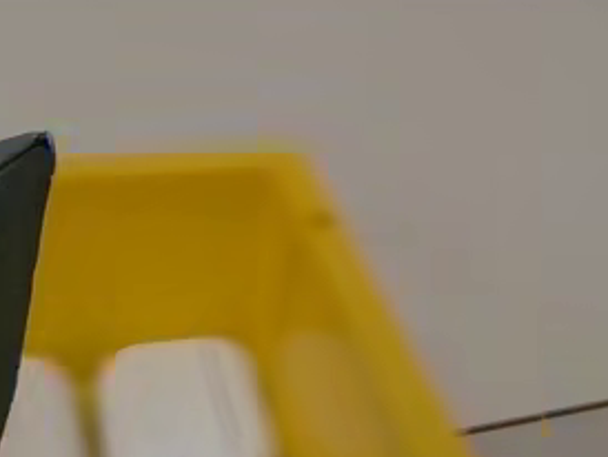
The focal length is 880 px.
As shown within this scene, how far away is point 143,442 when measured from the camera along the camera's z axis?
219 mm

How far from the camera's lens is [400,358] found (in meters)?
0.190

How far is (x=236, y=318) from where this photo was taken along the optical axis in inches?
9.56

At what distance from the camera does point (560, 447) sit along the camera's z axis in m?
0.268

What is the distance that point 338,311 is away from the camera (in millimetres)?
203

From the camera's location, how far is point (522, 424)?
27.3cm

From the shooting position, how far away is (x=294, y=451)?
0.232 m

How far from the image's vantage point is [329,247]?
0.213 m

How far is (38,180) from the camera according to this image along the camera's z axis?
0.096 metres
